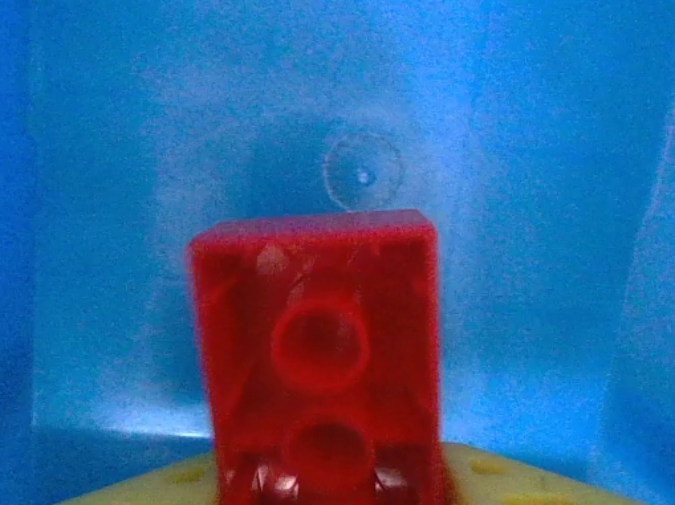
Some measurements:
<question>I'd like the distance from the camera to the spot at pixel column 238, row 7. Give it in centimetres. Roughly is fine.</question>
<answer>About 10 centimetres.</answer>
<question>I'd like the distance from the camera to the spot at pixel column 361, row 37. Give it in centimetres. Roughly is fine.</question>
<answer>About 10 centimetres.</answer>
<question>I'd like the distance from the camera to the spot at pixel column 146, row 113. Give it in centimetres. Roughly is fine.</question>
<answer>About 10 centimetres.</answer>
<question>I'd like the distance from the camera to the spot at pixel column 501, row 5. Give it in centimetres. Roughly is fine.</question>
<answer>About 10 centimetres.</answer>
